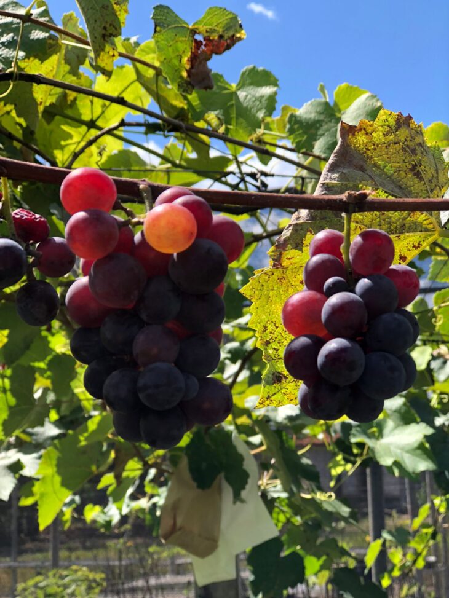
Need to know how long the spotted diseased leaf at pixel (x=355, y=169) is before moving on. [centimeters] I'd put the spotted diseased leaf at pixel (x=355, y=169) at 17.0cm.
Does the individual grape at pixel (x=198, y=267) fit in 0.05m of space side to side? yes
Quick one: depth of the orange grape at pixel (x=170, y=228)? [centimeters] Roughly 41.0cm from the viewpoint.
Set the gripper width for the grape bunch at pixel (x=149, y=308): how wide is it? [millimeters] Maybe 66mm.
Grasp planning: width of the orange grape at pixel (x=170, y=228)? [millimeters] Approximately 22mm.
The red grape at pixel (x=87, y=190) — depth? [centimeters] The depth is 42.5cm.
